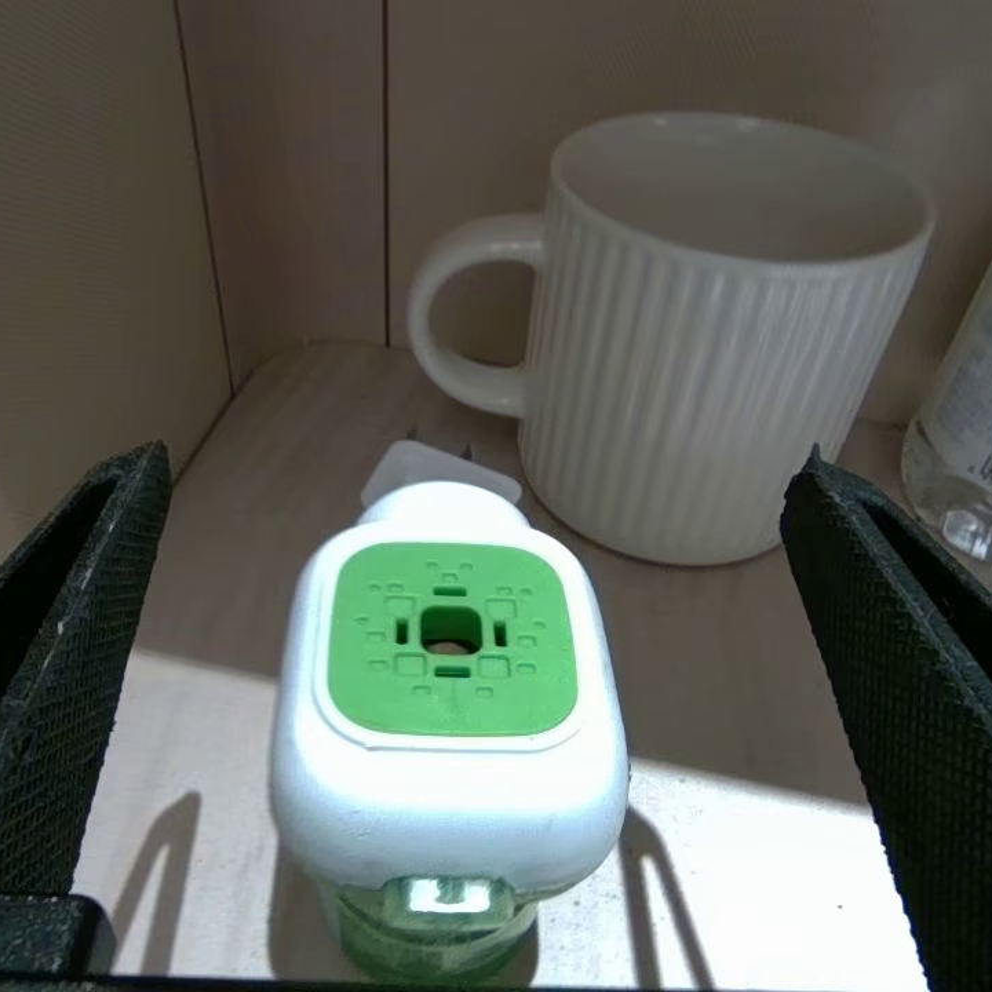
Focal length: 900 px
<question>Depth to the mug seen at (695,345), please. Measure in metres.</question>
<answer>0.205 m</answer>
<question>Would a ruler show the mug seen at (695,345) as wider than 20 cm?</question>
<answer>no</answer>
